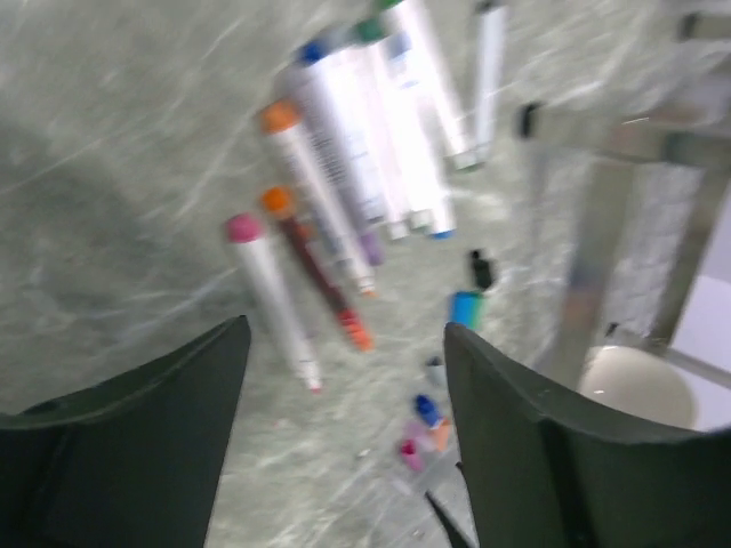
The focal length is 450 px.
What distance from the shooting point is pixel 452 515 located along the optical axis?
1.582 feet

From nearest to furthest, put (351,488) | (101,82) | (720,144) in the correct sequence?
1. (101,82)
2. (720,144)
3. (351,488)

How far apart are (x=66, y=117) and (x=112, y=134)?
0.041 feet

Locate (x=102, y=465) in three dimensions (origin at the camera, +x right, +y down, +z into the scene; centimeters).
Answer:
(-4.1, 2.9, 6.8)

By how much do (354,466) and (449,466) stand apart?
152 millimetres

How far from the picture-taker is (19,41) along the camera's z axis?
0.379ft

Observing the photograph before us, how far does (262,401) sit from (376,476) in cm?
15.2

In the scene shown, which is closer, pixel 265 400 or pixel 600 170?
pixel 265 400

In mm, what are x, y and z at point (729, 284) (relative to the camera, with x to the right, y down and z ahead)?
(690, 15, 834)

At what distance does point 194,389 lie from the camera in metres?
0.104

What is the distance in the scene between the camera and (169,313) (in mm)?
172

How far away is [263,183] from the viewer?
0.586 ft

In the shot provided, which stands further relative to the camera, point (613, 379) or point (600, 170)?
point (613, 379)

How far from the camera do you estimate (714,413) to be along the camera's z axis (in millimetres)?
744

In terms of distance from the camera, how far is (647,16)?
35.3 cm

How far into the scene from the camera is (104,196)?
0.142m

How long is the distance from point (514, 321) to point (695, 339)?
25.10 inches

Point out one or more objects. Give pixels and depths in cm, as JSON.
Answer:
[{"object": "pink-ended pen", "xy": [268, 297], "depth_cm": 20.0}]
